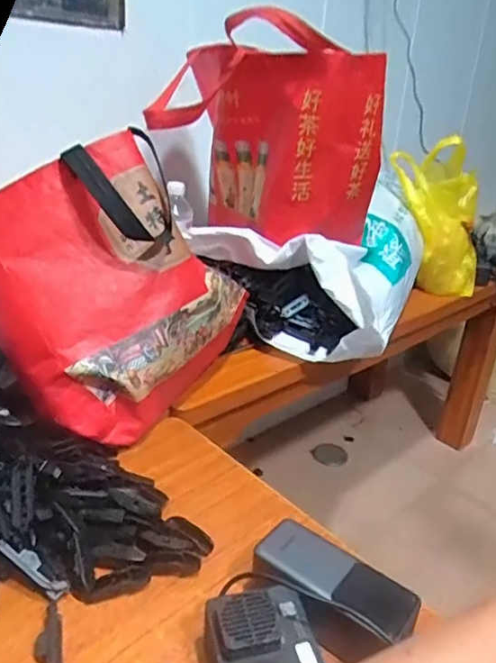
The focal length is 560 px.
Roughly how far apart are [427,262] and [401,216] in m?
0.14

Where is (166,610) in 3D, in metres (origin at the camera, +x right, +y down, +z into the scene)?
(-0.068, 0.231, 0.467)

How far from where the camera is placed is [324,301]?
0.93 meters

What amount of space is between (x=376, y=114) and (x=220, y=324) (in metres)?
0.42

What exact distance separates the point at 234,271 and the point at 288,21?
15.34 inches

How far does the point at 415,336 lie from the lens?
1233 millimetres

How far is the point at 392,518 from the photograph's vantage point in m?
1.47

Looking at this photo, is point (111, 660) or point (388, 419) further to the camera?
point (388, 419)

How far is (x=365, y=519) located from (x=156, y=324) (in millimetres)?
1063

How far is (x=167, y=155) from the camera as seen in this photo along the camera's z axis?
120.0 centimetres

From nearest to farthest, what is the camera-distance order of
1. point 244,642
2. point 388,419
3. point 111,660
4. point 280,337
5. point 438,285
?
point 244,642 → point 111,660 → point 280,337 → point 438,285 → point 388,419

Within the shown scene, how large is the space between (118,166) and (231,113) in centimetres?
31.2

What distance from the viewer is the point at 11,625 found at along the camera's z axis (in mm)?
443

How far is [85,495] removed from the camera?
20.57 inches

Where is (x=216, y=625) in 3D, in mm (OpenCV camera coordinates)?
(-22, 208, 397)

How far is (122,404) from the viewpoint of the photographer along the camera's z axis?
623mm

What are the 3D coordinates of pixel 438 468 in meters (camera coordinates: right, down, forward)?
(0.548, 0.393, 1.596)

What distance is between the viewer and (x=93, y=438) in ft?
2.00

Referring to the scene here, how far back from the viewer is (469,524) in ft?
4.80

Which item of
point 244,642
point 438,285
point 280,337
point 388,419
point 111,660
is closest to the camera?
point 244,642

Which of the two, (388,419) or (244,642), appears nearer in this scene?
(244,642)

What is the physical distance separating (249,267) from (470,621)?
71.3cm

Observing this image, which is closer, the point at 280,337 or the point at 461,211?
the point at 280,337
